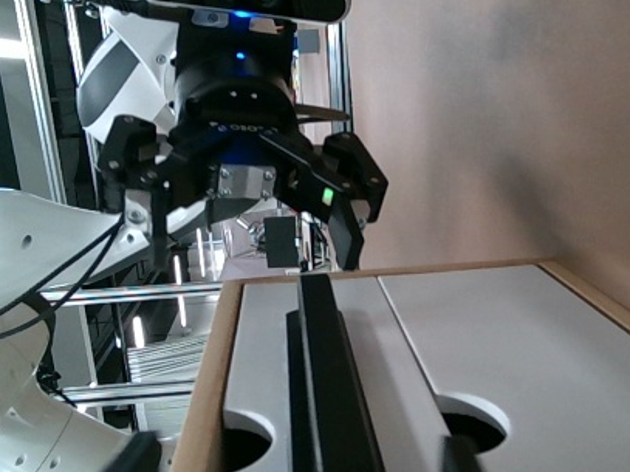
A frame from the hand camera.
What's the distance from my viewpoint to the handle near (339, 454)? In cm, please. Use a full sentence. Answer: By my estimate, the handle near (339, 454) is 14.1 cm from the camera.
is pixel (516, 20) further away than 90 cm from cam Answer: nope
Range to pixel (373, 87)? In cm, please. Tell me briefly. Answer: By my estimate, pixel (373, 87) is 100.4 cm from the camera.
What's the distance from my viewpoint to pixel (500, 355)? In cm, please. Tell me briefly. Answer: Pixel (500, 355) appears at a camera distance of 22.8 cm.
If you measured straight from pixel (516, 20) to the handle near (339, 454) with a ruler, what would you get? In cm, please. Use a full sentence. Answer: The distance of pixel (516, 20) from the handle near (339, 454) is about 34.9 cm.
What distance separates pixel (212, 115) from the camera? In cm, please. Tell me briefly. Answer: The camera is separated from pixel (212, 115) by 33.5 cm.
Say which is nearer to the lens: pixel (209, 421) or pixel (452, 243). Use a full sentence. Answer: Measured from the camera, the closer of pixel (209, 421) and pixel (452, 243) is pixel (209, 421).
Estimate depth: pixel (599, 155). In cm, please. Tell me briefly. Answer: Looking through the camera, pixel (599, 155) is about 30.1 cm away.
